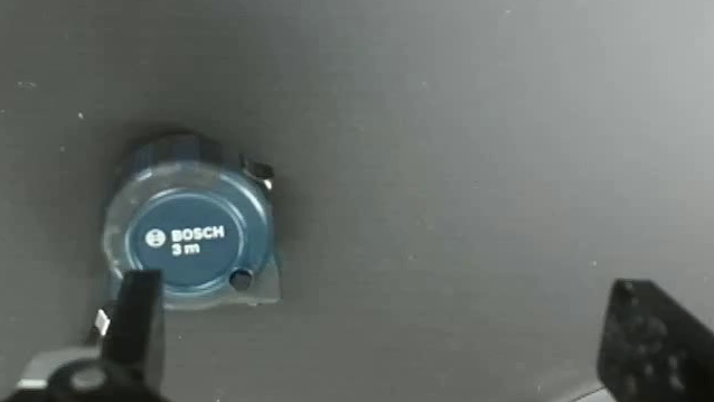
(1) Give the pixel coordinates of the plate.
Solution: I can't tell, because I don't see any plate.
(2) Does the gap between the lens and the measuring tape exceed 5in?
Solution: Yes
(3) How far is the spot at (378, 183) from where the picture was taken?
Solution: 12.5in
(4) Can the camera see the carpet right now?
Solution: No
